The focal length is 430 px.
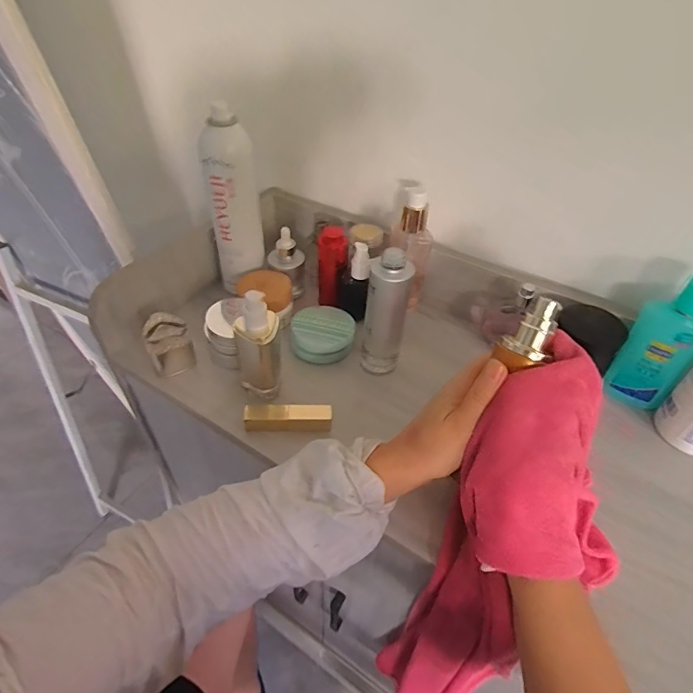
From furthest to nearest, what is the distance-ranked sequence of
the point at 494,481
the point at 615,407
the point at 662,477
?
the point at 615,407
the point at 662,477
the point at 494,481

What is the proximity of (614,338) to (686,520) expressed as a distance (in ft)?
0.573

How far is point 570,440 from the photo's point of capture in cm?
29.6

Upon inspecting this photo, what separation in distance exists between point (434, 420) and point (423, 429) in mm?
11

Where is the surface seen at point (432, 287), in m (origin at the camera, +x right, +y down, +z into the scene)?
(0.108, -0.074, 0.543)

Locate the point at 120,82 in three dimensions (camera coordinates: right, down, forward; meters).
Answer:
(-0.561, -0.656, 1.076)

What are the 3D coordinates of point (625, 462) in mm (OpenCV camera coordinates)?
(276, 114, 427)

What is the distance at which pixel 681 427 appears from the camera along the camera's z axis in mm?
420

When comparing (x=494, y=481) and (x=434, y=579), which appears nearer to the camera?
(x=494, y=481)

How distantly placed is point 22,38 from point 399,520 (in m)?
0.536

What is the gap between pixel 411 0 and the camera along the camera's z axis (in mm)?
524

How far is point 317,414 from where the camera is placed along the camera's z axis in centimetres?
42.8

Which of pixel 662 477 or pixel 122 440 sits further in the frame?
pixel 122 440

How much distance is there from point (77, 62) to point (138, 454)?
3.387 feet

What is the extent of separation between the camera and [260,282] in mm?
529

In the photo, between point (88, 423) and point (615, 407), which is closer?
point (615, 407)

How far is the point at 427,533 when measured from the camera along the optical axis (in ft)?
1.184

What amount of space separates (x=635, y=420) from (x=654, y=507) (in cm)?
9.1

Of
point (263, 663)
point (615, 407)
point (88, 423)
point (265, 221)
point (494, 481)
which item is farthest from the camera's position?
point (88, 423)

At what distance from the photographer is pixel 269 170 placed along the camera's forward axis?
1.984 ft

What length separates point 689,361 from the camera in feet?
1.363

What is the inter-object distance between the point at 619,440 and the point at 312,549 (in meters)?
0.327

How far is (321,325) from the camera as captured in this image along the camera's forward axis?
19.54 inches
